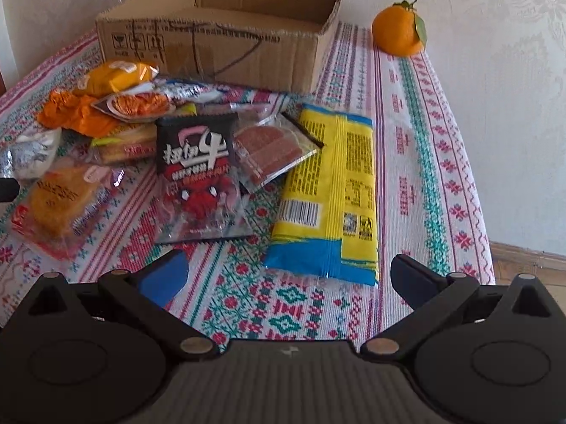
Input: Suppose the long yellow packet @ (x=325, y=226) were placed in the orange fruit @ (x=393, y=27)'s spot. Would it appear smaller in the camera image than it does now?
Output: yes
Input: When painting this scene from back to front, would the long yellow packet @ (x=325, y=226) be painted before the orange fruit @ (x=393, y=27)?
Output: no
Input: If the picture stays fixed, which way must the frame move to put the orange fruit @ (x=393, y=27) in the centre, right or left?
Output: right
